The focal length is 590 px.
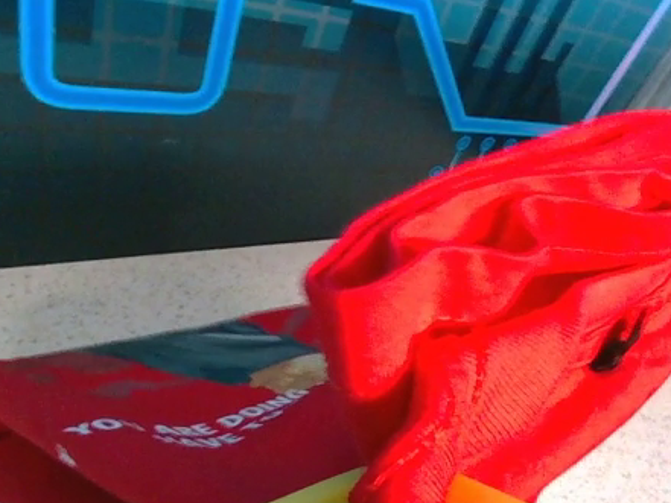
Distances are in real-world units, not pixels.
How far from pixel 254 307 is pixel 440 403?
0.461m

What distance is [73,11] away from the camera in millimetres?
380

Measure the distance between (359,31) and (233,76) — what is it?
0.107 meters

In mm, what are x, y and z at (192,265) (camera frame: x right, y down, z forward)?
(-127, 13, 546)

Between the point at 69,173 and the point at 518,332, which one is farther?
the point at 69,173

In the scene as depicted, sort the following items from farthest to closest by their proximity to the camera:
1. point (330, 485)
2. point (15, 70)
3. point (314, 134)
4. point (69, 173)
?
point (314, 134) > point (69, 173) > point (15, 70) > point (330, 485)

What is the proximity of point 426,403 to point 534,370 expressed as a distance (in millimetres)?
26

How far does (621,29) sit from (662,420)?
1.380 feet

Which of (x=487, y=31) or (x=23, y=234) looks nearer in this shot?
(x=23, y=234)

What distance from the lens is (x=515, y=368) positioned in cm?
9.2

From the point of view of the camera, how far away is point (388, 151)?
587 millimetres

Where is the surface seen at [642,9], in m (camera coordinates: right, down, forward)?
(0.325, -0.256, 0.609)

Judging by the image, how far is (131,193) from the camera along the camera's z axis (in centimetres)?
48.6

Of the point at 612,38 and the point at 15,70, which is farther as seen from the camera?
the point at 612,38

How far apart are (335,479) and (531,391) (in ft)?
0.118

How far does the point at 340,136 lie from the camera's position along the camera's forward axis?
0.547 meters

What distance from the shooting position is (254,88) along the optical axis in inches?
18.64

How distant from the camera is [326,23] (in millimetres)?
462

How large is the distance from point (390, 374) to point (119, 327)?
0.425 m

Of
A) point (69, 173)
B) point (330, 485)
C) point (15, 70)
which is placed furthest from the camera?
point (69, 173)

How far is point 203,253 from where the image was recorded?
56.2cm

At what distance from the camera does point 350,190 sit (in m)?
0.603

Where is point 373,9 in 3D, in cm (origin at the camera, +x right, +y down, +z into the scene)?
(3.0, -18.9, 47.2)
